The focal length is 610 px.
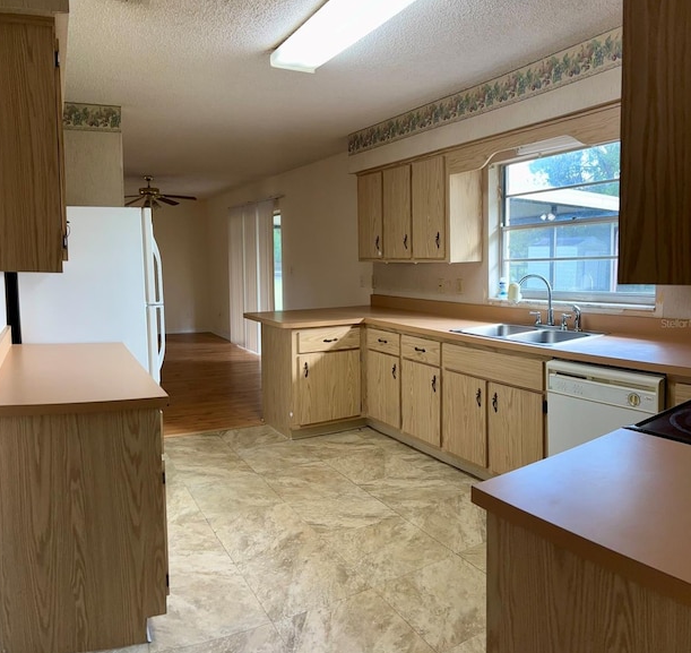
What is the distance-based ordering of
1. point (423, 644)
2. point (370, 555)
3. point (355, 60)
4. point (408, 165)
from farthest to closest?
point (408, 165) → point (355, 60) → point (370, 555) → point (423, 644)

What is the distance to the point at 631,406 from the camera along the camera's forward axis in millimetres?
2432

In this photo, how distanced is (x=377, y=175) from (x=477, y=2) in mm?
2186

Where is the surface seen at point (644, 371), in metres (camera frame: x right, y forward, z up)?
(1.19, 2.41, -0.18)

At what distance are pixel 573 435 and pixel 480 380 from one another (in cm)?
66

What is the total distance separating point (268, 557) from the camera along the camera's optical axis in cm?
254

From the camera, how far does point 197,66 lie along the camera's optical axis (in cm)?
323

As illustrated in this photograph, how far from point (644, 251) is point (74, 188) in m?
4.15

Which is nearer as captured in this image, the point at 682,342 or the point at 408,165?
the point at 682,342

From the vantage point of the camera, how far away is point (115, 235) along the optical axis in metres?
3.56

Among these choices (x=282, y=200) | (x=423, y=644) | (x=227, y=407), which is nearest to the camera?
(x=423, y=644)

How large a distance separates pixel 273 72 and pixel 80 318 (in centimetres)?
177

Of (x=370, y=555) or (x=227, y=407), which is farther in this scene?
(x=227, y=407)

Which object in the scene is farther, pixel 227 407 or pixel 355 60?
pixel 227 407

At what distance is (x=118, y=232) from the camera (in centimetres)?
357

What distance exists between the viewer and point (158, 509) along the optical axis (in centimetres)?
197

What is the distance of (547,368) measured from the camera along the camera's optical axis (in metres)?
2.82

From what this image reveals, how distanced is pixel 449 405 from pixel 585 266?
111cm

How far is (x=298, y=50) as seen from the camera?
9.63 ft

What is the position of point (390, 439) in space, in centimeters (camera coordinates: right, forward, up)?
(31, 414, -77)

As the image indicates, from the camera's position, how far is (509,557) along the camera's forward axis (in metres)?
1.13

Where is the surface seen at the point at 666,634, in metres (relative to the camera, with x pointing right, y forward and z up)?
(0.48, 0.91, -0.46)

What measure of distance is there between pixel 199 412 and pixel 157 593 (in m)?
3.04
